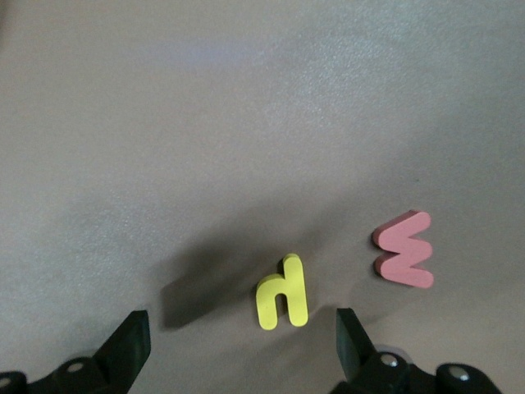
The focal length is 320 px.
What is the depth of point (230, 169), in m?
0.15
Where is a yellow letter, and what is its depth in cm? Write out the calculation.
Location: (289, 285)
Edge pixels: (256, 294), (305, 289)
Size in pixels = sqrt((305 - 256)**2 + (294 - 289)**2) = 49 px
Real size ~ 2.3 cm
Distance = focal length * real size / size in pixels = 320 * 2.3 / 49 = 15.0 cm
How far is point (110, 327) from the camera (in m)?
0.16
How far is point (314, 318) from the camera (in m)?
0.15
